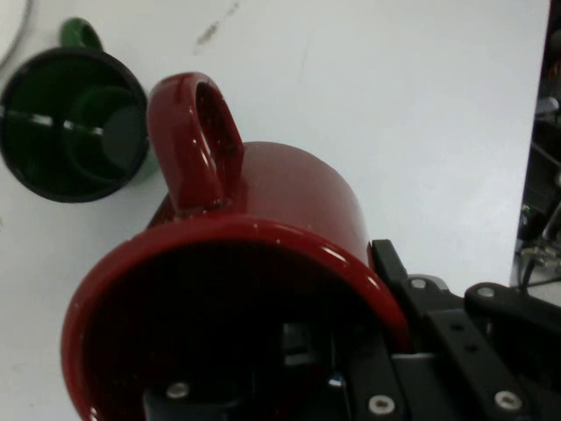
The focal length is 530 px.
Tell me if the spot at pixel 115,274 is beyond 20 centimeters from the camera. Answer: No
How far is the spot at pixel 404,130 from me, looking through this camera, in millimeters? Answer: Roughly 391 millimeters from the viewpoint.
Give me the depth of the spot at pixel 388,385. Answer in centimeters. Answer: 10.1 centimeters, roughly.
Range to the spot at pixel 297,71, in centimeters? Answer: Close to 38.7 centimeters.
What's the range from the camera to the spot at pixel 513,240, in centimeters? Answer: That's 39.8 centimeters.
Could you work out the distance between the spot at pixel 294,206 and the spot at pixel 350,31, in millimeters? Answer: Best guess: 280 millimeters.
